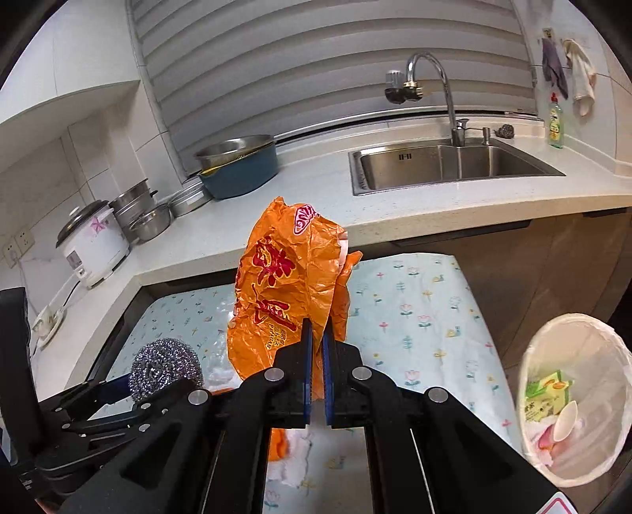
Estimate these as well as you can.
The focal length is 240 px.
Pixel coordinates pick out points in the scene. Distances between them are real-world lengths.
The distance of point x=294, y=367 from point x=382, y=233 is about thirty-three centimetres.
The distance of point x=136, y=138 from point x=473, y=271 is about one hundred thirty-seven centimetres.
The distance of point x=233, y=204 from point x=439, y=157 is about seventy centimetres.
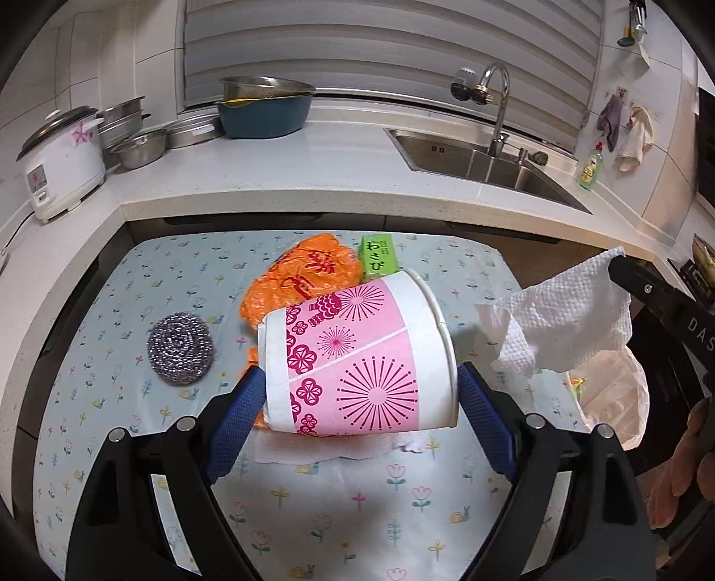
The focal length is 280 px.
The distance of point x=405, y=187 from point x=261, y=74 is about seventy-four centimetres.
The distance of point x=431, y=282 from point x=302, y=370 is about twenty-eight centimetres.
The distance of point x=294, y=403 from point x=420, y=105 is about one hundred two centimetres.
